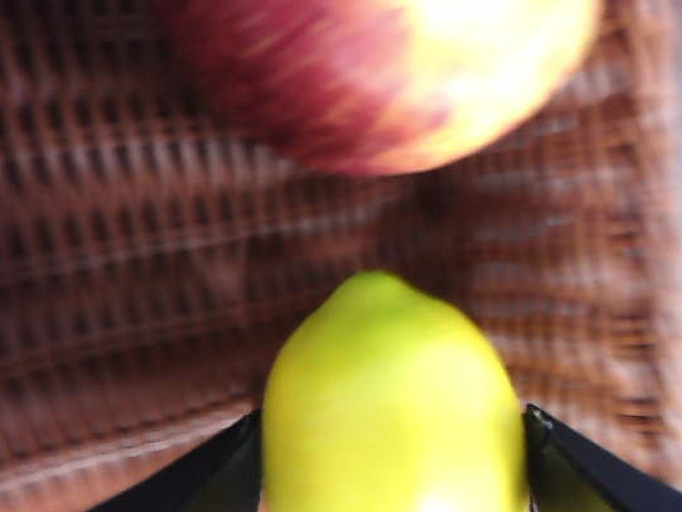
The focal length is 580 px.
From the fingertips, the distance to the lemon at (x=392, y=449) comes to 3.1 centimetres.
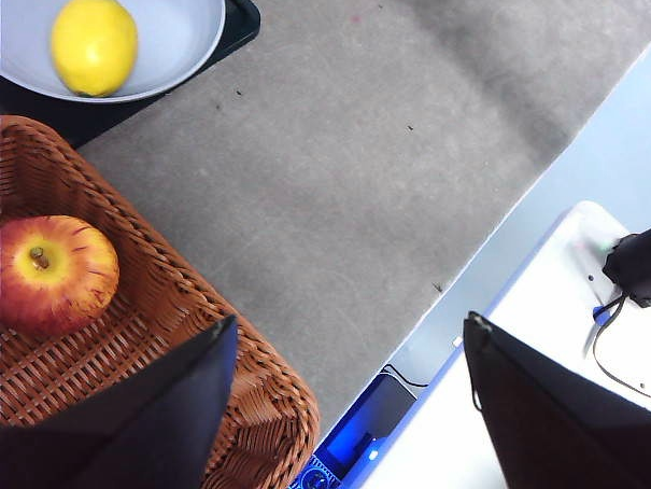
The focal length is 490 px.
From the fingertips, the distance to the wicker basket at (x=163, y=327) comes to 24.6 centimetres.
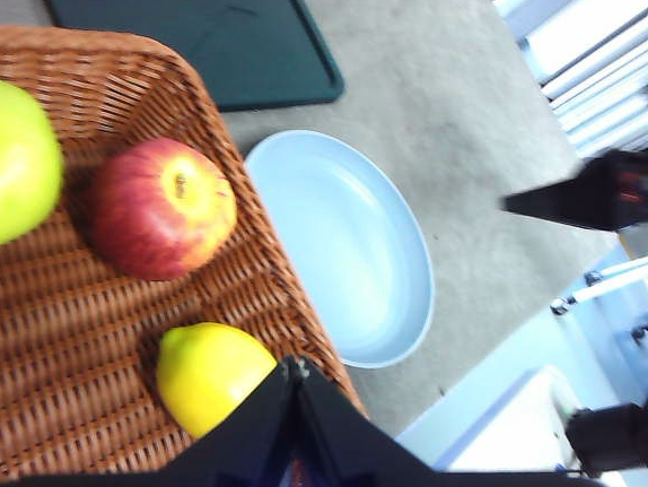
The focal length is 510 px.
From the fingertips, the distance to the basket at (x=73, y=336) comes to 17.9 centimetres.
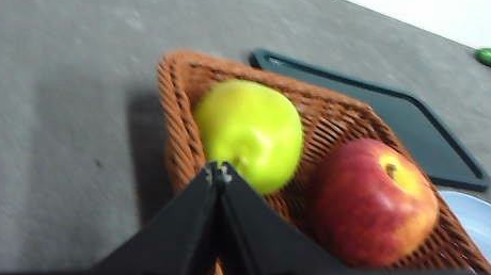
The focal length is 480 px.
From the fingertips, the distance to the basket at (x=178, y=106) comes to 14.7 centimetres.
